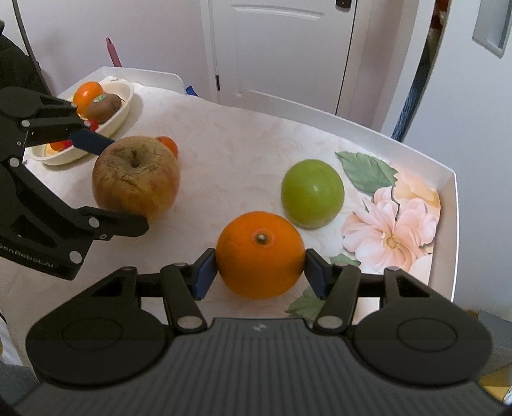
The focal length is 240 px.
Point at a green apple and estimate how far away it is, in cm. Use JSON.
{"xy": [312, 187], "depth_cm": 17.1}
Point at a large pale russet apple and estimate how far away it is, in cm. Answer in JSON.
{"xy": [136, 173], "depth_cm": 14.5}
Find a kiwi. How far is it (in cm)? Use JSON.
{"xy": [104, 106], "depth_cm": 27.2}
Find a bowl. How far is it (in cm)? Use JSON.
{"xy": [123, 88], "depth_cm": 31.9}
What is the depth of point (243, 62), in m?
1.177
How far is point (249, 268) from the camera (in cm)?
11.8
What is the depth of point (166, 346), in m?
0.047
